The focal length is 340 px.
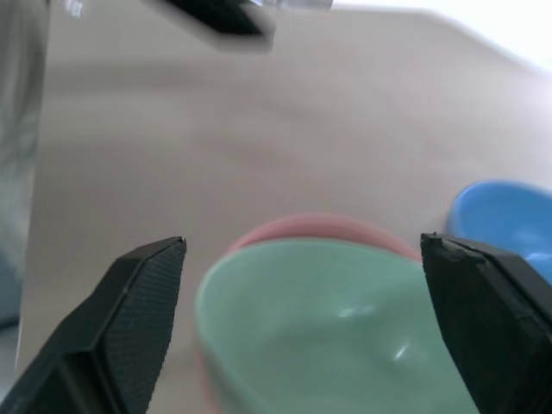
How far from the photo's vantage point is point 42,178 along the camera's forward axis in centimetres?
25.5

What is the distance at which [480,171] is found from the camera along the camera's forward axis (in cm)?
35.4

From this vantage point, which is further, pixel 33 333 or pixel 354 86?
pixel 354 86

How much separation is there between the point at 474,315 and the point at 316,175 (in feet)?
0.777

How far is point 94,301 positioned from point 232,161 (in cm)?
24.6

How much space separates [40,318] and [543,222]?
34.3cm

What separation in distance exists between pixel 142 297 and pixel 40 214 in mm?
211

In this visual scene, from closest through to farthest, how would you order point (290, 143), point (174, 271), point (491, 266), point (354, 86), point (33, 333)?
point (491, 266), point (174, 271), point (33, 333), point (290, 143), point (354, 86)

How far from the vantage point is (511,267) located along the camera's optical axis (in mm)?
68

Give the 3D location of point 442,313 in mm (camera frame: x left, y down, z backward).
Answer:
(-44, 27, -87)

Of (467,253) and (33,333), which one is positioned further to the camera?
(33,333)

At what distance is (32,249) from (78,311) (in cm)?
19.2

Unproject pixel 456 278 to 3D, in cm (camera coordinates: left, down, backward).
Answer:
(-4.4, 1.7, -8.0)

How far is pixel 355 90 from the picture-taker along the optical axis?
0.433 meters

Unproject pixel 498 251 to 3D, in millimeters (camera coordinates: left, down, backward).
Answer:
(-51, 10, -75)

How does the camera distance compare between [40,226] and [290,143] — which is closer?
[40,226]

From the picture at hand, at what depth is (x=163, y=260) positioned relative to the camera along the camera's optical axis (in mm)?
83

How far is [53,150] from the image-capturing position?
0.279m

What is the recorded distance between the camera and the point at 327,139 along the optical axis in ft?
1.145

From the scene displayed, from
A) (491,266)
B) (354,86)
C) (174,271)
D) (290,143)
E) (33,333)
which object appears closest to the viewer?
(491,266)

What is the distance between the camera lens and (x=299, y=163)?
31.4cm

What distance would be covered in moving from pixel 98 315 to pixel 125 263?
0.017m

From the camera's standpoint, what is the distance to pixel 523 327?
0.060m
